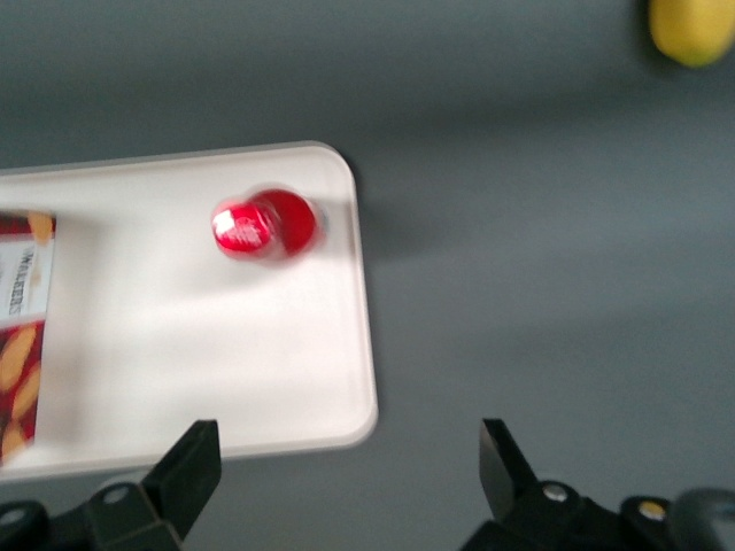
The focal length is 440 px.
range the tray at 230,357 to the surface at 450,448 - 22.0 centimeters
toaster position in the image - Toaster not found
